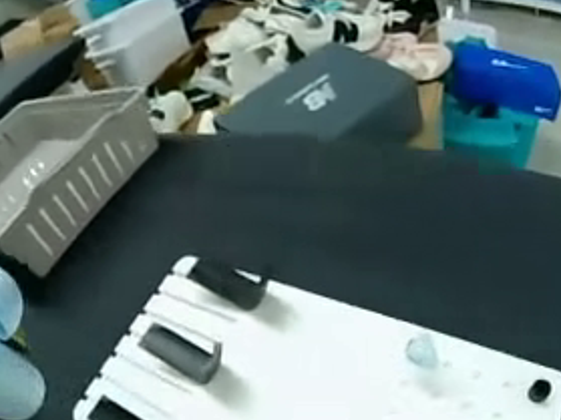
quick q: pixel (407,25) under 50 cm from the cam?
Nope.
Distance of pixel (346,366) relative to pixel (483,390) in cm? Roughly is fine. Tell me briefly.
8 cm or so.
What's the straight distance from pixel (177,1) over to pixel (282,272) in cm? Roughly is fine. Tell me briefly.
344 cm or so.
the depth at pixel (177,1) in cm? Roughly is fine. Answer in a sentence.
I'd estimate 314 cm.
